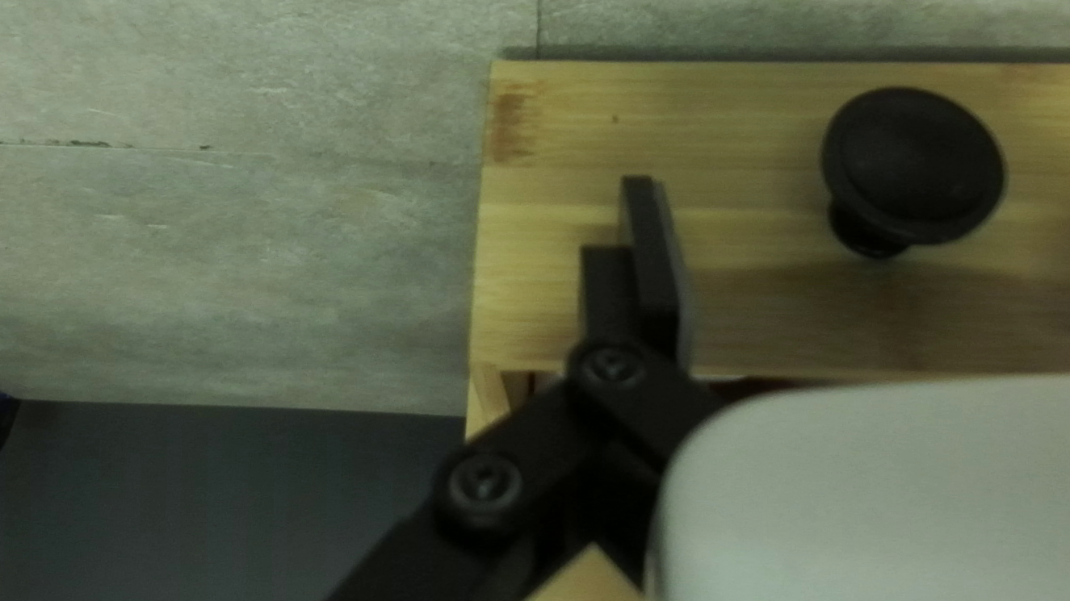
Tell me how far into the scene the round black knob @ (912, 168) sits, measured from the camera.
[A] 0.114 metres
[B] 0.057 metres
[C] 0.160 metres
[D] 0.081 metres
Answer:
C
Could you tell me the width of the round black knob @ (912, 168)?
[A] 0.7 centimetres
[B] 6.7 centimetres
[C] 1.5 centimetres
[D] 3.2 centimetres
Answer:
D
